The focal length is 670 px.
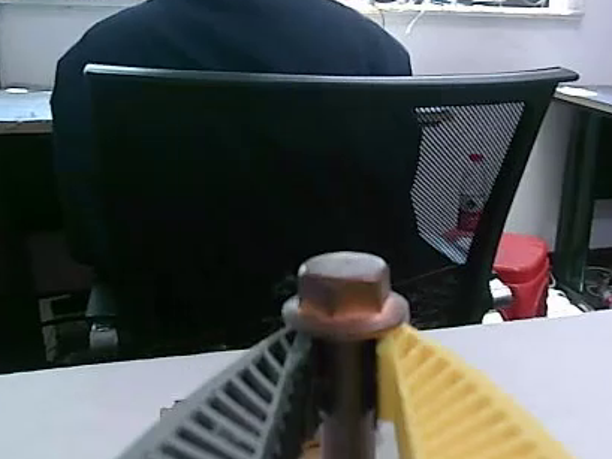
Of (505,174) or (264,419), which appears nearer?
(264,419)

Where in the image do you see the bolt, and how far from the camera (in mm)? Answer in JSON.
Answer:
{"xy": [344, 290], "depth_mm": 120}

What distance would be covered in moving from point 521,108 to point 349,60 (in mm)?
218

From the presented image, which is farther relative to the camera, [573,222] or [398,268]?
[573,222]

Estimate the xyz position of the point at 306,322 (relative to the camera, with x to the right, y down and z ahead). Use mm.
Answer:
(0, 17, 122)

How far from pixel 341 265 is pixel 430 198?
2.200 ft

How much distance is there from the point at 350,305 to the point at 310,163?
588mm

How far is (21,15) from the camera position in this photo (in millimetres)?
2258

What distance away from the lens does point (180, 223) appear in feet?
2.350

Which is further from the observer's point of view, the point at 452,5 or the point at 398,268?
the point at 452,5

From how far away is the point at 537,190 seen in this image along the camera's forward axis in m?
2.531

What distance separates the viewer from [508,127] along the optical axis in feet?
2.532

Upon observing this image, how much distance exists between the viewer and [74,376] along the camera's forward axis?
498 mm

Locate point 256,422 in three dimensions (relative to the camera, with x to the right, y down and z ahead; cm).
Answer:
(-0.7, 2.8, 10.2)

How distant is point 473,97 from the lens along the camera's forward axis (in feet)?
2.374

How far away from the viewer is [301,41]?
81.1cm

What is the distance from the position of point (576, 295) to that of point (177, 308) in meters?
1.853

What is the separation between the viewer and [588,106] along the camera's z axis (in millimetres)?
2163
